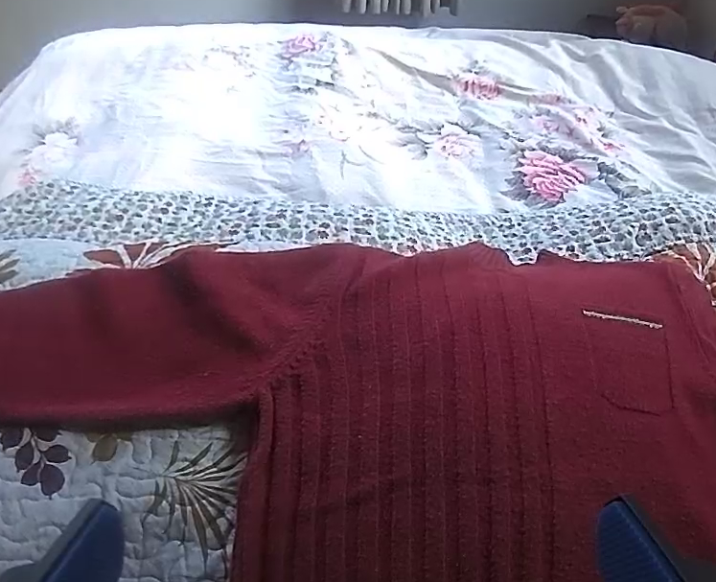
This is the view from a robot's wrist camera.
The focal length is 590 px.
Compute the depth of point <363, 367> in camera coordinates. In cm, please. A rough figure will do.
49 centimeters
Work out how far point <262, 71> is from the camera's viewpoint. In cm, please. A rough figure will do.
126 centimeters
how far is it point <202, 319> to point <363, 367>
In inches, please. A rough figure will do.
6 inches
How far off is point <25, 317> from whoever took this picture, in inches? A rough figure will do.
19 inches
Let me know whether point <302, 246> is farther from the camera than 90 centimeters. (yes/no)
No
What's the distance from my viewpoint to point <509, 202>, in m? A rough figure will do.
0.97 meters
